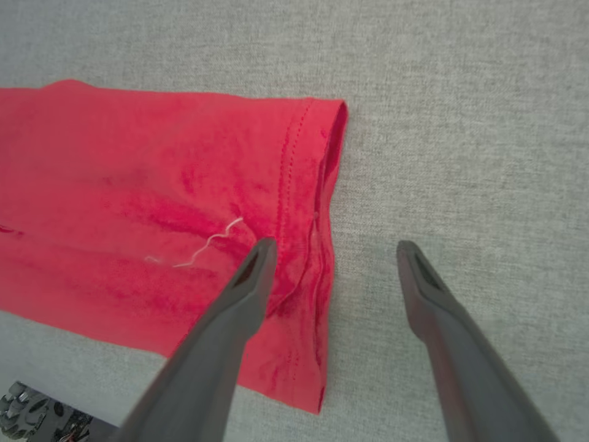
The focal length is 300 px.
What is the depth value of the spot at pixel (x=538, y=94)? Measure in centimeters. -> around 11 centimeters
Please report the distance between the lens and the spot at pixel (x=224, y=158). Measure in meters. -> around 0.14 meters
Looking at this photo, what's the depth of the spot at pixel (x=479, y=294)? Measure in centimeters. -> around 12 centimeters
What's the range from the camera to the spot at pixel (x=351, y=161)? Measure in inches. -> around 5 inches
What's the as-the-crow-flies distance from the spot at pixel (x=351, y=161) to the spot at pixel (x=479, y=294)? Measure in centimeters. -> around 8 centimeters
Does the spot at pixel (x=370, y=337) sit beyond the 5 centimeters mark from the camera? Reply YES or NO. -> YES
